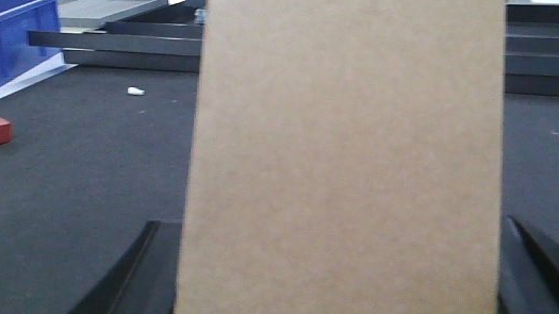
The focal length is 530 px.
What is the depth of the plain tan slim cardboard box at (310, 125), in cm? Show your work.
Actual size ≈ 5.2 cm
Edges: (195, 122), (502, 131)
Size in the image = sqrt((502 - 195)^2 + (131 - 122)^2) = 307 px
Depth = focal length * actual size / size in the image = 530 * 5.2 / 307 = 9.0 cm
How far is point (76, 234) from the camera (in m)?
0.628
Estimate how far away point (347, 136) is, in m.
0.090
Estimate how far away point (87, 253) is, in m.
0.592
